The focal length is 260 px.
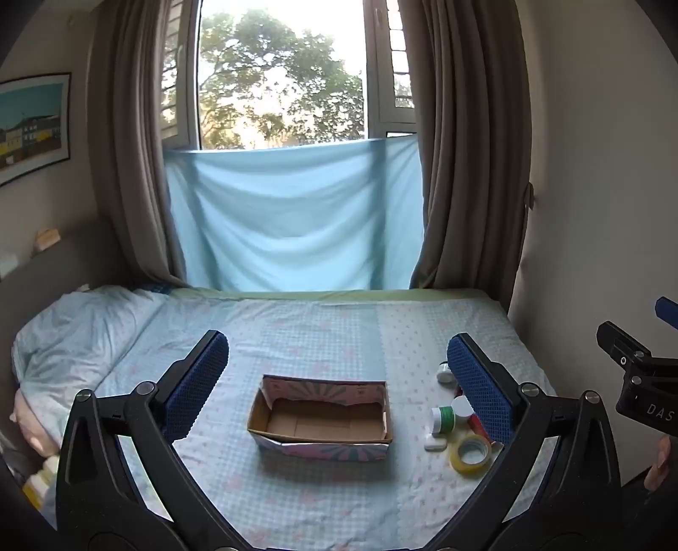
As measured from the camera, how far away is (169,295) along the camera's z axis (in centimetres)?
109.3

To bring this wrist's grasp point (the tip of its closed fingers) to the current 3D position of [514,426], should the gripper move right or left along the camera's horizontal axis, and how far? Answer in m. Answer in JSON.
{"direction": "right", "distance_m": 0.057}

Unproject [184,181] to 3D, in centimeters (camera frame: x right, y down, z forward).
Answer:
(-81.1, -40.9, 114.4)

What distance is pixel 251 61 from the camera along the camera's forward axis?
936 mm

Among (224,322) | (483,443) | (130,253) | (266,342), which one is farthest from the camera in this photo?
(130,253)

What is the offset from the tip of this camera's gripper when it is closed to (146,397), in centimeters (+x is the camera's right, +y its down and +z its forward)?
(-6.5, 1.1, -7.0)

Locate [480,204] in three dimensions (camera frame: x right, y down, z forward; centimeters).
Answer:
(57.0, -22.2, 93.6)

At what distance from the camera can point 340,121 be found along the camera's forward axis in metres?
1.071

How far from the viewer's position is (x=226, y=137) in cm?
110.3

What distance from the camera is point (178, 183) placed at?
3.762 ft

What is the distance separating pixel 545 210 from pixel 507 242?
0.233 meters

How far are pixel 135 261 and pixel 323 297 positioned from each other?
999 millimetres

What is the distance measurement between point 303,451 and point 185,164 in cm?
132.1

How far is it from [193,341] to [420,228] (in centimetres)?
111.6

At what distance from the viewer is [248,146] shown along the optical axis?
1119mm

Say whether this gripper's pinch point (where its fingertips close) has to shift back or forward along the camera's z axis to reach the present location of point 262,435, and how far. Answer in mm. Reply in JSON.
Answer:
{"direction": "forward", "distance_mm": 330}

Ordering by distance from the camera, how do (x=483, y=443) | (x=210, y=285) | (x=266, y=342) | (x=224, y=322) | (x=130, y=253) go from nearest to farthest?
(x=483, y=443)
(x=266, y=342)
(x=224, y=322)
(x=130, y=253)
(x=210, y=285)

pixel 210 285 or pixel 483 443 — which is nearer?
pixel 483 443

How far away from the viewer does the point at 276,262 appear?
4.259 feet

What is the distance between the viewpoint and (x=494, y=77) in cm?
69.6

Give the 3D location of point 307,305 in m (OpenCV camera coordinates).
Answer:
(-0.129, 0.183, 1.036)

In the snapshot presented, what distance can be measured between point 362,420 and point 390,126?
3.669 feet

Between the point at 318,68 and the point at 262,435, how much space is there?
1359 mm

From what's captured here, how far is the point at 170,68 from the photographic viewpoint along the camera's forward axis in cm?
86.9

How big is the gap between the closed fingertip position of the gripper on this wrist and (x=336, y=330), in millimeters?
805

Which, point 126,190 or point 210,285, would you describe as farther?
point 210,285

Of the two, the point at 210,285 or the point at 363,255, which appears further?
the point at 210,285
